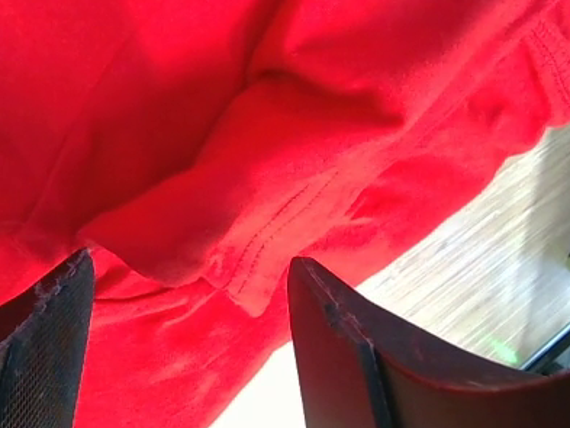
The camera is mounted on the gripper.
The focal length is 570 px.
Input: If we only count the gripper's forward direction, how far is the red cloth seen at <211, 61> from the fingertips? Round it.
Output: 0.05 m
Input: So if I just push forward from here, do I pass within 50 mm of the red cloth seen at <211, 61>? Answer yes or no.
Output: yes
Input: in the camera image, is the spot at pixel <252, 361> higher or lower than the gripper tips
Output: lower
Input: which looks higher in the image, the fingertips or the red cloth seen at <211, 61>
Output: the red cloth seen at <211, 61>
